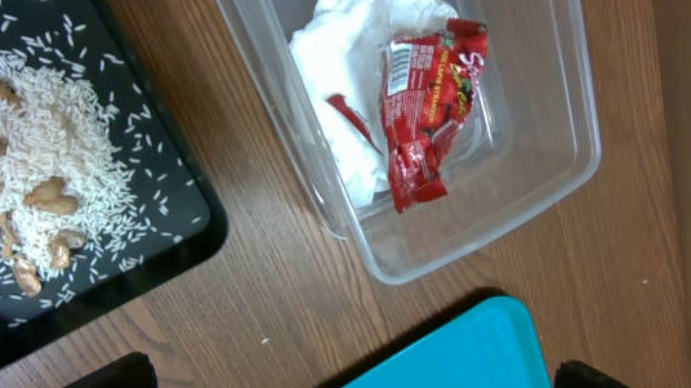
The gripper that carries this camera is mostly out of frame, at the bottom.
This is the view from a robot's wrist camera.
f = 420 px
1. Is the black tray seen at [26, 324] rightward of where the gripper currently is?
nope
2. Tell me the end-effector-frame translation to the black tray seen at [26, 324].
21.9 cm to the left, 10.6 cm down, 14.7 cm forward
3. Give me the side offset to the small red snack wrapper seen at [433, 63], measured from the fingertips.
4.9 cm to the right
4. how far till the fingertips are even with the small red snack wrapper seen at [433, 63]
21.5 cm
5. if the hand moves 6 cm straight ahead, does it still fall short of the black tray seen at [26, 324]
yep
